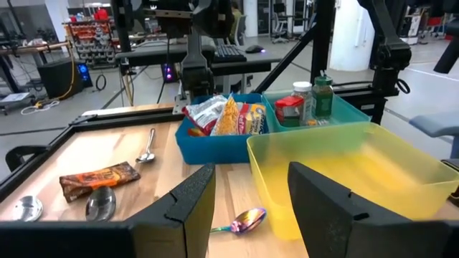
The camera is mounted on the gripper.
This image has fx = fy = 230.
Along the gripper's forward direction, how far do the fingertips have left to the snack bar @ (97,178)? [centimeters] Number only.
27.3
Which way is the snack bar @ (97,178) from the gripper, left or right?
left
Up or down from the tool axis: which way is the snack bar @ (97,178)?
down
